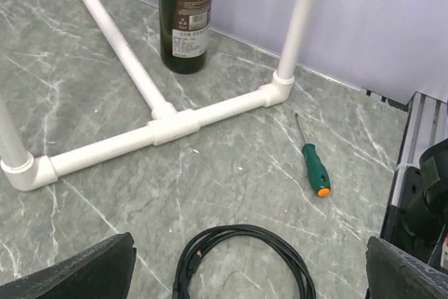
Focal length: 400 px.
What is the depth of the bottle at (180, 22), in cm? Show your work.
True span ≈ 7.0 cm
Opposite edges: (160, 22), (209, 22)
Span in pixels = 209 − 160 = 49 px
Depth = focal length × true span / span in pixels = 400 × 7.0 / 49 = 57.1 cm
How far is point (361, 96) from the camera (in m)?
0.70
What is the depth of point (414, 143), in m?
0.66
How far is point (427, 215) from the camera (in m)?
0.50
